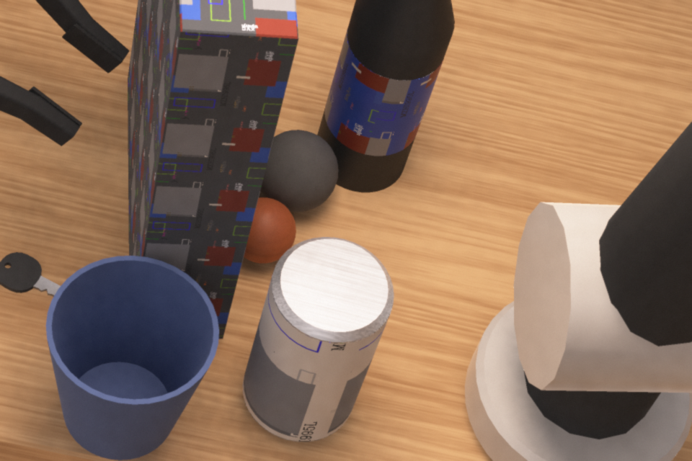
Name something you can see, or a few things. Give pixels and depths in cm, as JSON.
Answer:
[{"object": "cup", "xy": [128, 351], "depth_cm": 101.5}]

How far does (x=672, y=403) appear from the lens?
1039 millimetres

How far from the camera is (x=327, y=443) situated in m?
1.022

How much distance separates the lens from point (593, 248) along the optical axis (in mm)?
913

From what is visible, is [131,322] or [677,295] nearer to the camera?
[677,295]

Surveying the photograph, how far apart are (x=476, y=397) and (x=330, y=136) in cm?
19.3

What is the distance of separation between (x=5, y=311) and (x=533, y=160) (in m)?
0.362

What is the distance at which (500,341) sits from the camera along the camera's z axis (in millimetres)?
1041

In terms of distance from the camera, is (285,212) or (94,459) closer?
(94,459)

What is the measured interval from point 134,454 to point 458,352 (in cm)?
21.1

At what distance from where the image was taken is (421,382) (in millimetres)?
1056

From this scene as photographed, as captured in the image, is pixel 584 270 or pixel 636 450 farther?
pixel 636 450

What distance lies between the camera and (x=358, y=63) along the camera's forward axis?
1036mm

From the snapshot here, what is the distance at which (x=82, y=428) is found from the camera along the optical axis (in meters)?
0.964

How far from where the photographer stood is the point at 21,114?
984 mm

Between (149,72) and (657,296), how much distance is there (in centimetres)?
30.5

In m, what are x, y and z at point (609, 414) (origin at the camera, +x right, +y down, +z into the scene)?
(0.148, 0.103, 0.992)

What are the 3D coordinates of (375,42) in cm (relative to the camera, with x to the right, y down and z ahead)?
(1.7, -10.8, 101.4)
